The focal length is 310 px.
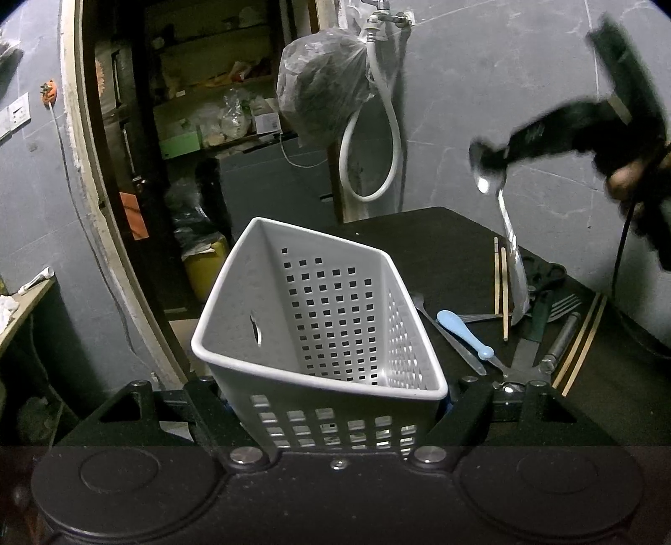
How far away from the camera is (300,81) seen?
0.530 m

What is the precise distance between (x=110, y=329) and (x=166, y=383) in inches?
11.27

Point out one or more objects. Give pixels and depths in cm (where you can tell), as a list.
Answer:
- black table (440, 247): 50.1 cm
- white perforated basket (319, 310): 20.7 cm
- metal spoon (510, 247)
- blue-handled utensil (464, 331): 30.6 cm

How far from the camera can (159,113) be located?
1.493 meters

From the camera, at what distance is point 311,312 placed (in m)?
0.209

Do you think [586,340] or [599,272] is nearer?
[586,340]

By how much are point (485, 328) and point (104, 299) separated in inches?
37.77

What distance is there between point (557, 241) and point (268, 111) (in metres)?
1.845

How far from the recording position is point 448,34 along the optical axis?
437mm

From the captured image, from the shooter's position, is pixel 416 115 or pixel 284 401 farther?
pixel 416 115

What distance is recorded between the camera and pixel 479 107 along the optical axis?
46.1cm

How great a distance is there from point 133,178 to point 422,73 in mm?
1390

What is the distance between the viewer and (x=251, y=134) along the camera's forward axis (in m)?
1.757

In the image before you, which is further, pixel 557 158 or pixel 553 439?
pixel 557 158

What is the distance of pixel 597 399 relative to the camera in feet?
0.693

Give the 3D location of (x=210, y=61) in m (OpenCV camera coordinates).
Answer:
(-0.797, -1.409, 1.430)

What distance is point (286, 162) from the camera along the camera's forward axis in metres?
1.080

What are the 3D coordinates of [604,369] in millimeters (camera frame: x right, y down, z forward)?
(281, 84, 236)
